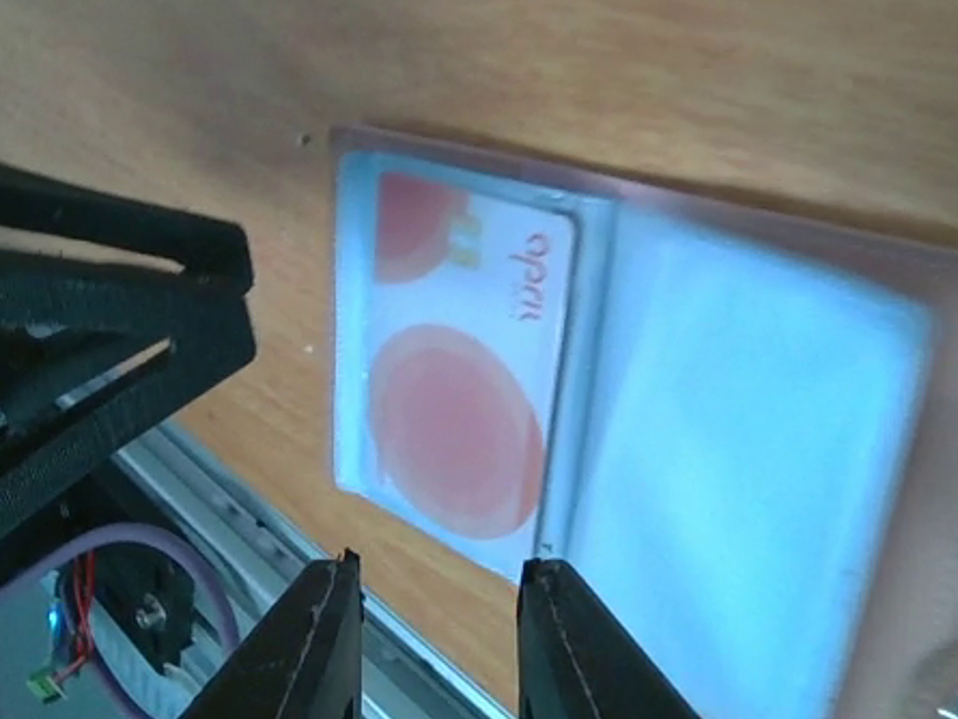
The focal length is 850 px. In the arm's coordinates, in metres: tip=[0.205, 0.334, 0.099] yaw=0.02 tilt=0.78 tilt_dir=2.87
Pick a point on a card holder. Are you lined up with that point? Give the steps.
Card holder: pixel (952, 638)
Where the gripper would land, going straight down: (727, 424)
Error right in the picture ≈ 0.035 m
Error up in the picture ≈ -0.035 m
Picture right, in the arm's axes = (cos(yaw), sin(yaw)) = (cos(0.02), sin(0.02)) = (1.000, 0.020)
Picture up, in the arm's axes = (-sin(yaw), cos(yaw)) = (-0.020, 1.000)
Move = error right · picture right + error up · picture up = 0.035 · (1.000, 0.020) + (-0.035) · (-0.020, 1.000) = (0.036, -0.034) m
Goal = tip + move = (0.205, 0.334) + (0.036, -0.034) = (0.241, 0.300) m
Length of the move = √(0.036² + (-0.034)²) = 0.050 m
Lined up (within 0.02 m)? 0.050 ≥ 0.02, so no
